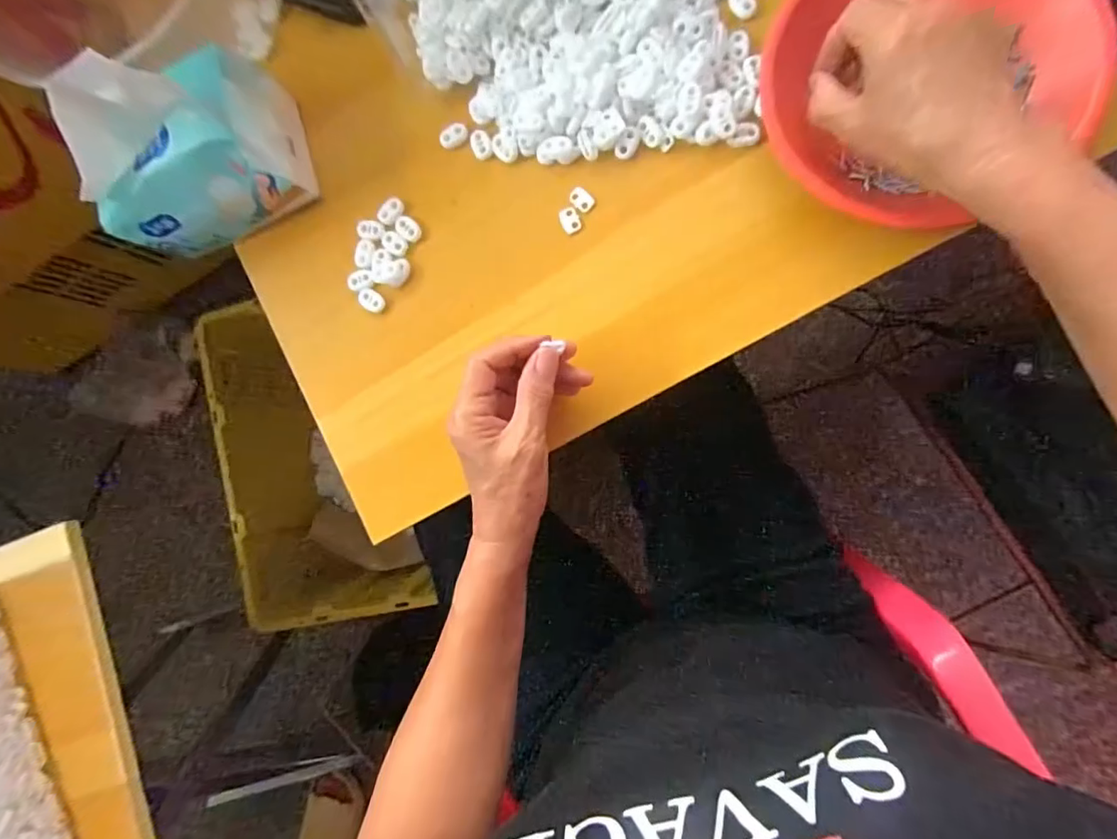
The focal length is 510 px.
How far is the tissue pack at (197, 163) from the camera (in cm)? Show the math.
Edge pixels: (63, 141), (307, 141)
True size ≈ 17.7 cm
Apparent size = 307 - 63 = 244 px
Depth = focal length × true size / apparent size = 510 × 17.7 / 244 = 37.0 cm
